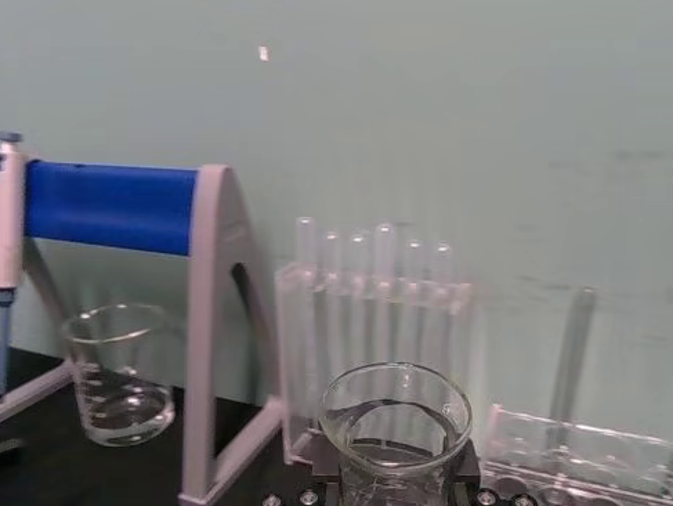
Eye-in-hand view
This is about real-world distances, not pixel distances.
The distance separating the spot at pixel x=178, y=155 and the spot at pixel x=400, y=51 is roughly 0.244 m.
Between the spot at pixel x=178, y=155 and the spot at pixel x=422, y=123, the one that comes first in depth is the spot at pixel x=422, y=123.
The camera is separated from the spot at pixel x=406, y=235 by 0.471 m.
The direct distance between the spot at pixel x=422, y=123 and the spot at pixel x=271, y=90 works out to 0.140 m.
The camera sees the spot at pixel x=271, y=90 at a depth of 0.487 m.
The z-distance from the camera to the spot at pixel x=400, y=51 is 0.431 m.
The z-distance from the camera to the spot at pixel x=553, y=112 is 0.394 m.
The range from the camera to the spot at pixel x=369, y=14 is 0.433 m.
